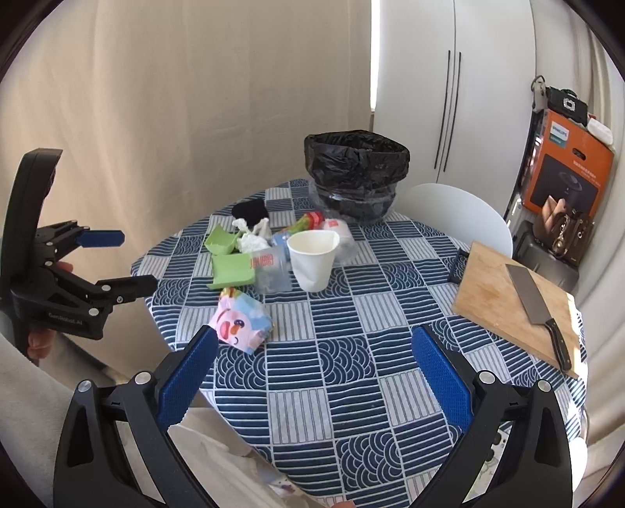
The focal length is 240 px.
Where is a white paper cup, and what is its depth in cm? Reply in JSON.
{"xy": [309, 262], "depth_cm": 35.6}
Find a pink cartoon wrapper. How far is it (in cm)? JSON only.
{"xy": [241, 323], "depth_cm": 32.1}
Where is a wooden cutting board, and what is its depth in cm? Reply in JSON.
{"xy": [487, 299], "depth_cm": 35.7}
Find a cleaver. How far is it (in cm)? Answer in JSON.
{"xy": [517, 272], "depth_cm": 40.0}
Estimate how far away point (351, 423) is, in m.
0.24
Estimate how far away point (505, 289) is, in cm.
36.8
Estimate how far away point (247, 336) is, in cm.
31.5
